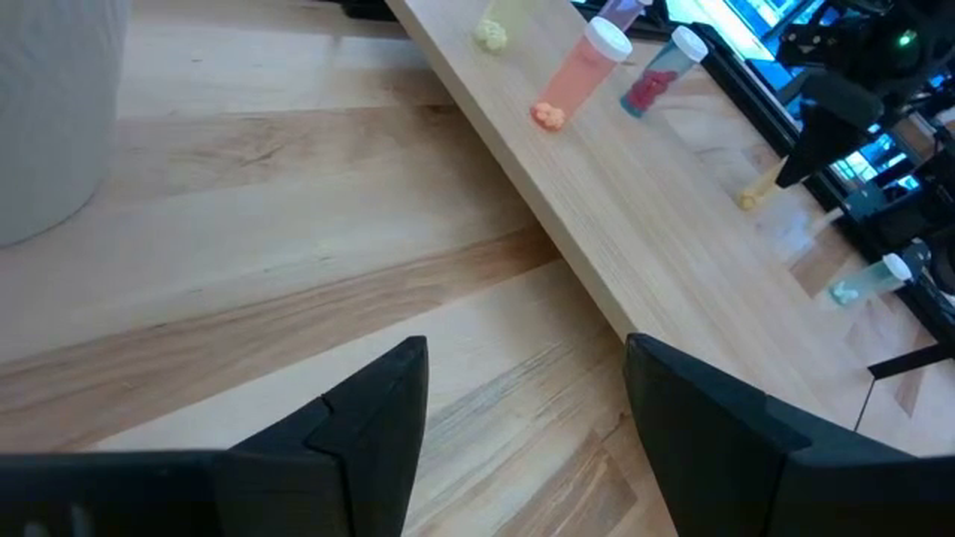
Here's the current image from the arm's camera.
Looking at the wrist feed, should the fingers be moved up or down to point at the white pot located at (x=61, y=35)?
I'd say up.
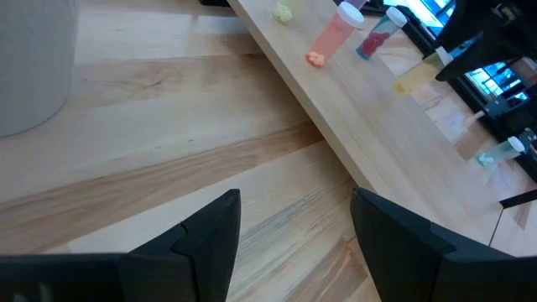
Looking at the wrist feed, should the fingers be moved up or down to point at the pink bottle located at (x=347, y=20)?
I'd say up.
